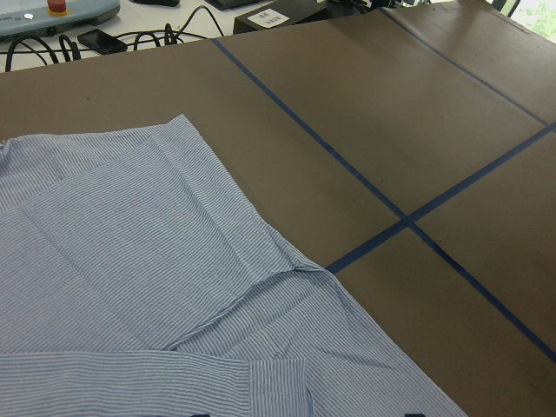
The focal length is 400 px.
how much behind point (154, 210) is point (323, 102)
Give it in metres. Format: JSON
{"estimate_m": 0.191}
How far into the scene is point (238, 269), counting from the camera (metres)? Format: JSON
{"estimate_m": 0.342}
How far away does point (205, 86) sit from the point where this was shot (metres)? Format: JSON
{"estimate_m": 0.525}
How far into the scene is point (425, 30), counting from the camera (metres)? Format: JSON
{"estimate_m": 0.820}
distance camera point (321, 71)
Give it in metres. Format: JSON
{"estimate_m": 0.617}
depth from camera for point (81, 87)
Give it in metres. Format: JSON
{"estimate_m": 0.471}
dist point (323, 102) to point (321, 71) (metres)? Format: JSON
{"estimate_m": 0.081}
